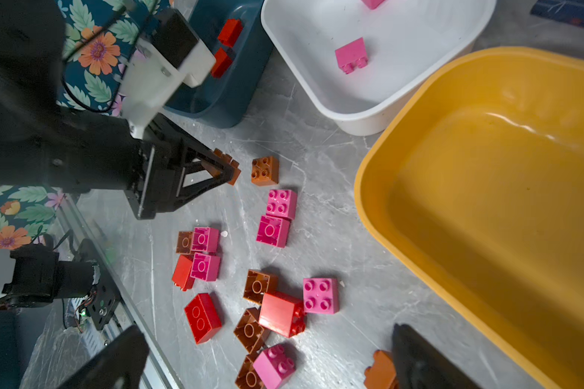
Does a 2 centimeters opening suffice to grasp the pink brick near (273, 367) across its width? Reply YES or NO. NO.
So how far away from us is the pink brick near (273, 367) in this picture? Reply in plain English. The camera sees the pink brick near (273, 367) at a depth of 25.2 centimeters.
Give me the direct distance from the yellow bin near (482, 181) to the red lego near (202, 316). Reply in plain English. The straight-line distance between the yellow bin near (482, 181) and the red lego near (202, 316) is 33.3 centimeters.
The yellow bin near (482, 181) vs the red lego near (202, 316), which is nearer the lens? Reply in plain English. Of the red lego near (202, 316) and the yellow bin near (482, 181), the one nearer the lens is the yellow bin.
